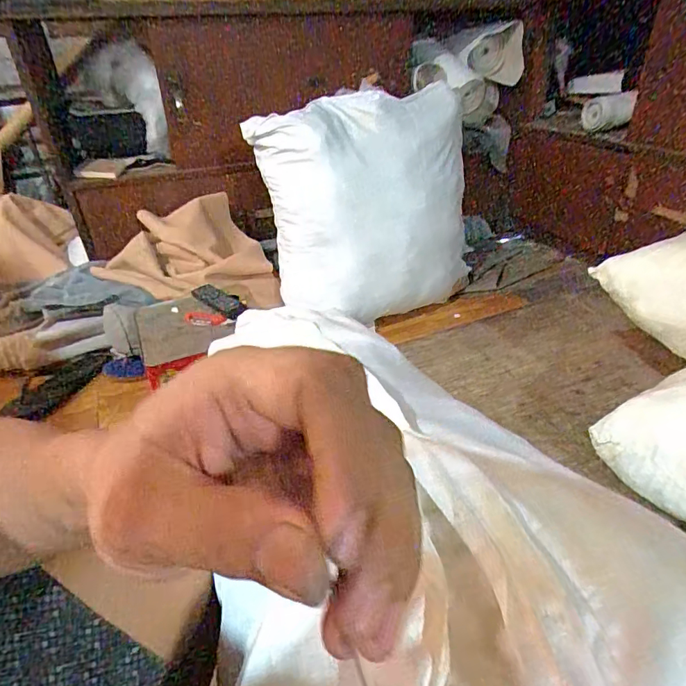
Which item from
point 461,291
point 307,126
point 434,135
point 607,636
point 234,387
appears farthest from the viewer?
point 461,291

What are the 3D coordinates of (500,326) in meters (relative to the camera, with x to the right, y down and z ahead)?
(0.424, -0.044, 1.290)

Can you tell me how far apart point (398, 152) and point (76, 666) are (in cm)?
106.8

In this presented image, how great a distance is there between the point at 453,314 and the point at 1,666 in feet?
3.98

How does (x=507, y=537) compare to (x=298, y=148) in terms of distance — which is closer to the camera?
(x=507, y=537)

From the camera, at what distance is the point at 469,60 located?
1382 millimetres

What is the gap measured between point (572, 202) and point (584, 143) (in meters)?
0.18

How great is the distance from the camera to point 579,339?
4.002ft

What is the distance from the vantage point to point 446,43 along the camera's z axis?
1.32 m

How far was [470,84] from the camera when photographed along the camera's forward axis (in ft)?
4.32

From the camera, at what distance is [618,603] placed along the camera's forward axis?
206mm

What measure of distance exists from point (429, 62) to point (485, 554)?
1464mm

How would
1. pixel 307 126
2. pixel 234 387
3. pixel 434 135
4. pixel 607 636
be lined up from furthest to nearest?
pixel 434 135
pixel 307 126
pixel 607 636
pixel 234 387

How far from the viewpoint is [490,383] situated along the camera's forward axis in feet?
3.56

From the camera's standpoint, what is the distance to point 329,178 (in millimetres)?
1059

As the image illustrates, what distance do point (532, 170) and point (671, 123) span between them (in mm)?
393

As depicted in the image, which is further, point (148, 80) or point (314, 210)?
point (148, 80)

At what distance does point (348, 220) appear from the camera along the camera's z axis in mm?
1108

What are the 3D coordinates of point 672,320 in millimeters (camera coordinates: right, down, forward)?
(519, -36, 754)

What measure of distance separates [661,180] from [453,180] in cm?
69.1

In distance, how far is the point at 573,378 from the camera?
1.08 meters

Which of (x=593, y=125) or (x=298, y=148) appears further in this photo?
(x=593, y=125)

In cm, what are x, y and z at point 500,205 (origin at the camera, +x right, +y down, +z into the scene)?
(55.5, -48.2, 168.1)
